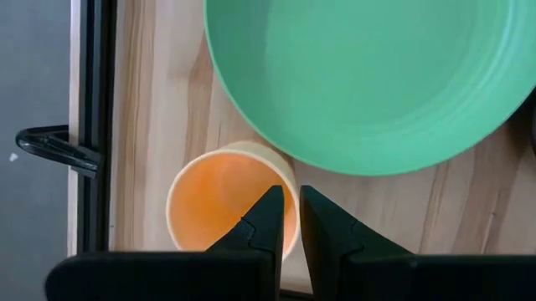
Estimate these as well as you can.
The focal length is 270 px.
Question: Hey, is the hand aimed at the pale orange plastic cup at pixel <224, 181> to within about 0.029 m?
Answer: no

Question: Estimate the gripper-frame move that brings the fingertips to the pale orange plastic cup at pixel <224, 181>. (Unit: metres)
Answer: 0.049 m left, 0.046 m down, 0.111 m forward

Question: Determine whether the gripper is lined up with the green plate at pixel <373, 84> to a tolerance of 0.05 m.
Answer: no

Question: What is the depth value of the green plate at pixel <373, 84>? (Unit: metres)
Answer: 0.230 m

